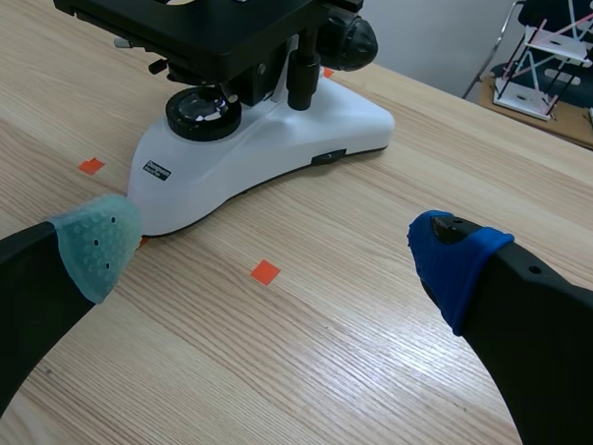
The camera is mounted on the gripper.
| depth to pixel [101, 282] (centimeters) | 10 |
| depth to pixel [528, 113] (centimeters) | 105 |
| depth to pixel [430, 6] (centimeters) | 126 |
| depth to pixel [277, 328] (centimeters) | 31 |
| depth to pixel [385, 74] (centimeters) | 56 |
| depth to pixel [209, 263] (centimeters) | 34 |
